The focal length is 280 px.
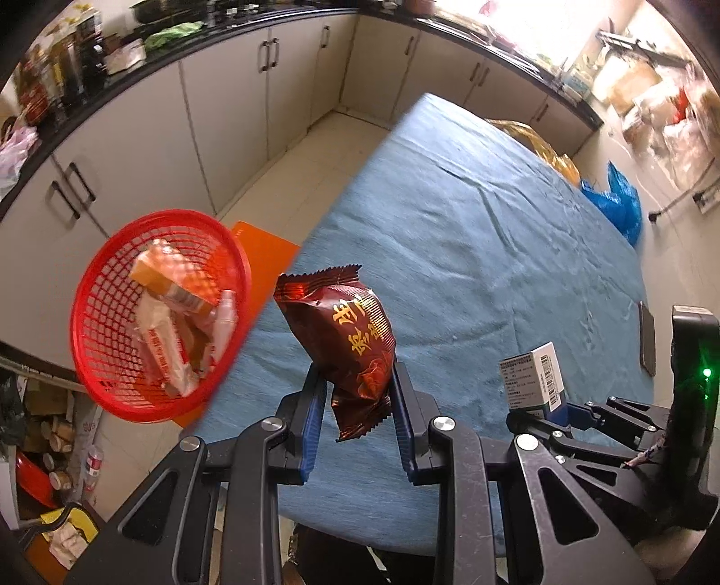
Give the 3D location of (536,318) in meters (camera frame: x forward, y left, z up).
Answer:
(0.276, -0.207, -0.021)

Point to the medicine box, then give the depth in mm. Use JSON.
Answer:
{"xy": [536, 376], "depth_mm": 153}

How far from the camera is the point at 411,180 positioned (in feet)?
1.028

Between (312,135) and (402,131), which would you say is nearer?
(402,131)

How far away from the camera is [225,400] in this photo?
180 mm

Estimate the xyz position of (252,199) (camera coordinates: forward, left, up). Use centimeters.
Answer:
(111.3, 47.3, 44.8)

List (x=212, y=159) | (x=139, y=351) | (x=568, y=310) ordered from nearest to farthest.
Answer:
1. (x=139, y=351)
2. (x=568, y=310)
3. (x=212, y=159)

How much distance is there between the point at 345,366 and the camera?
0.328 ft

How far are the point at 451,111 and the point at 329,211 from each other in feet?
1.290

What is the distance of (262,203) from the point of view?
43.86 inches

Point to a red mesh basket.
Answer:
(108, 288)

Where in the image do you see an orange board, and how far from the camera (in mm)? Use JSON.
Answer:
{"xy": [266, 245], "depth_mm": 438}

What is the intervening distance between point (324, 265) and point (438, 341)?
0.121 m

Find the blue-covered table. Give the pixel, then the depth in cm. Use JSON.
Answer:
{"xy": [473, 234], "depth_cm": 30.1}

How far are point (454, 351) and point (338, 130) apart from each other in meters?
1.598

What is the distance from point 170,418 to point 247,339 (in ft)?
0.299

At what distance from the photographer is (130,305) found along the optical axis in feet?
0.823

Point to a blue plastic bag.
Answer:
(617,203)

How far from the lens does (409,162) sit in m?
0.328

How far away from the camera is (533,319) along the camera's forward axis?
0.275 metres

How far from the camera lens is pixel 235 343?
19.4 centimetres

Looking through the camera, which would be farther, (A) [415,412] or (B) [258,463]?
(A) [415,412]

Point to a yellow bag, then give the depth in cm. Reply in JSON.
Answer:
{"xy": [540, 144], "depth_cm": 75.1}
